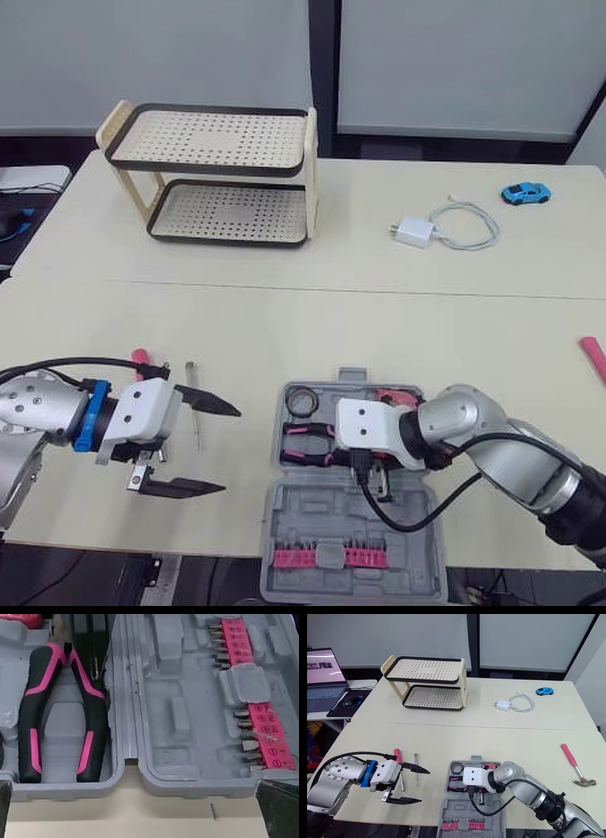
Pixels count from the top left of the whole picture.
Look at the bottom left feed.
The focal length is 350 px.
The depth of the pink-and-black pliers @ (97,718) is 21 cm.
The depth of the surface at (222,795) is 21 cm.
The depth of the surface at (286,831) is 9 cm.
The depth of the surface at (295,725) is 24 cm.
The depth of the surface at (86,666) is 21 cm.
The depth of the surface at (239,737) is 22 cm.
